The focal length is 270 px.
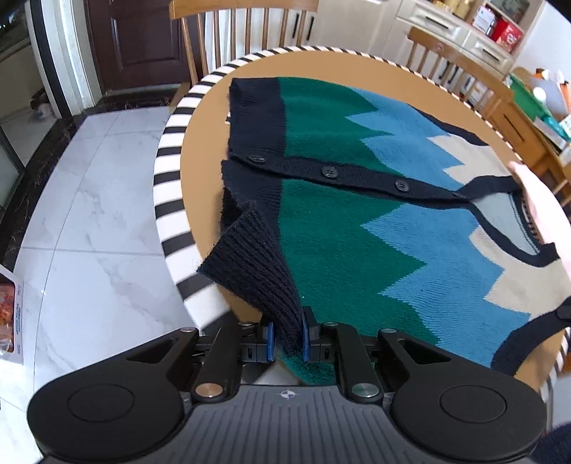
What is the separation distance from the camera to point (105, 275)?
87.4 cm

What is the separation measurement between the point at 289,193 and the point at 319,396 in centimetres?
17.7

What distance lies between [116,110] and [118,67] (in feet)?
1.026

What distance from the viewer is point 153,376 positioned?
64mm

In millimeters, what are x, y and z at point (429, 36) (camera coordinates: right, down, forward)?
(502, -755, 636)

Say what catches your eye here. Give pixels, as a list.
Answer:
- knitted cardigan (357, 228)
- round brown table (207, 142)

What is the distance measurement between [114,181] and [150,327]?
75.7cm

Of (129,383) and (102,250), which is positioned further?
(102,250)

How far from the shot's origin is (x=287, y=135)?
0.270 meters

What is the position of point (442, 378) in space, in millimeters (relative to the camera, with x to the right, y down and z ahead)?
(44, 37, 62)

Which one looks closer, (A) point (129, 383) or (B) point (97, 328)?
(A) point (129, 383)

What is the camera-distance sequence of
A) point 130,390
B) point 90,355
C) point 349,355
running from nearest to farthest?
point 130,390
point 349,355
point 90,355

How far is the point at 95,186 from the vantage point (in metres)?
1.067

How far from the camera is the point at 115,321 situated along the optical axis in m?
0.802

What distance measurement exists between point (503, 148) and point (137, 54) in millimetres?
1921

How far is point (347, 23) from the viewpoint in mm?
826

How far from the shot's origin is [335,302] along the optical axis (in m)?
0.176

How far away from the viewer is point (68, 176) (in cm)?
107.7
